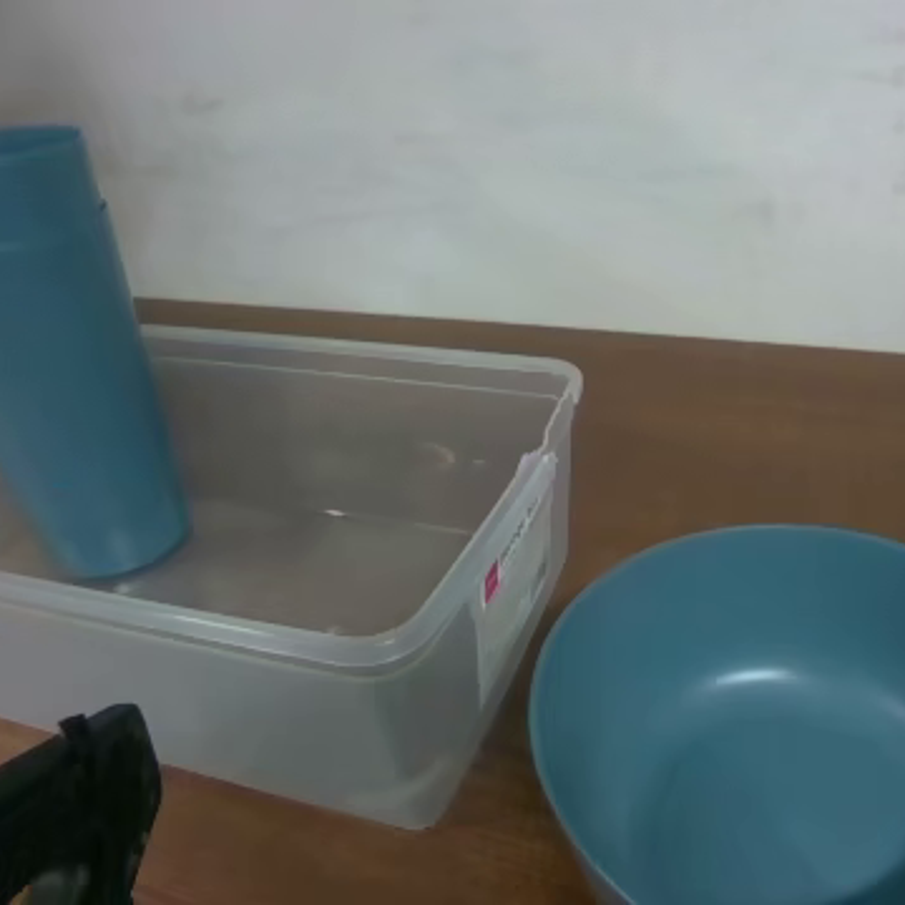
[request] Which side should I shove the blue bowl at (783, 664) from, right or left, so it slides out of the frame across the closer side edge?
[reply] left
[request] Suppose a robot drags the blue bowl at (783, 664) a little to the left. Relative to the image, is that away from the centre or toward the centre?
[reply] toward the centre
